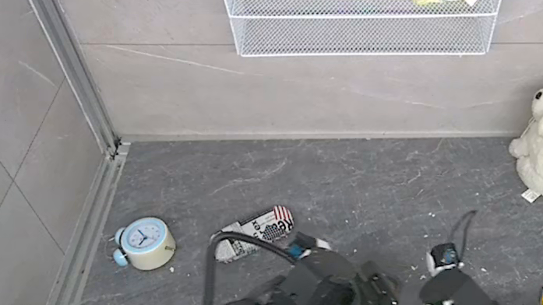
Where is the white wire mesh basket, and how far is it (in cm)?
(412, 3), 91.4 cm
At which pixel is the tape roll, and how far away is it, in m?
(146, 243), 1.012 m
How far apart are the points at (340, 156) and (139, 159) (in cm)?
42.4
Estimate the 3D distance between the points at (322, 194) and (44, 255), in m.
0.53
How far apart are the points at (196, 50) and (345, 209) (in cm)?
42.2
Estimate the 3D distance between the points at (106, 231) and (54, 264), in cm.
11.4
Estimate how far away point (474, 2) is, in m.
0.91
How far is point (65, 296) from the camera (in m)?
1.04
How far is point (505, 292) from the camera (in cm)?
99.8
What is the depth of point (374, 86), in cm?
116.1
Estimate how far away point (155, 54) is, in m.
1.10
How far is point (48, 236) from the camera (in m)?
1.05
